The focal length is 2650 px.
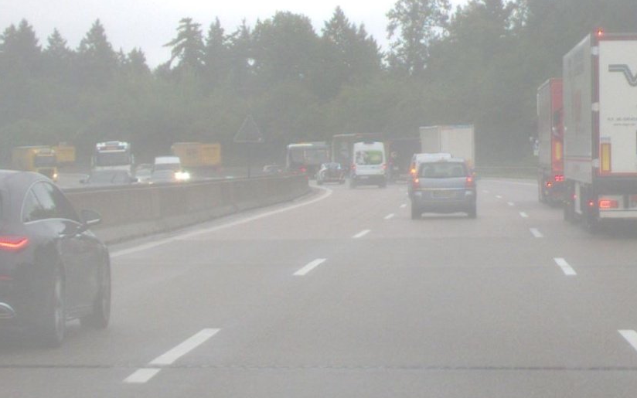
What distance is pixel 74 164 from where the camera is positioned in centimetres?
1885

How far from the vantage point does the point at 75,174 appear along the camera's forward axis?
61.7ft

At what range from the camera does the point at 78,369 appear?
1903 centimetres

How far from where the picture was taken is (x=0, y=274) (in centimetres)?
1872

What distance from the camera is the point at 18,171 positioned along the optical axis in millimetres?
18829

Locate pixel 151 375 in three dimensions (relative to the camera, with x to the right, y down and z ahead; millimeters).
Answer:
(-1124, 1189, 17996)

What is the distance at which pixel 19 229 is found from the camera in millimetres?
18899

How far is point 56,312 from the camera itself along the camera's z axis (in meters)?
19.0

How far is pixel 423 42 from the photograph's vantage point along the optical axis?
165 ft

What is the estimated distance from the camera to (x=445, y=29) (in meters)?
50.2
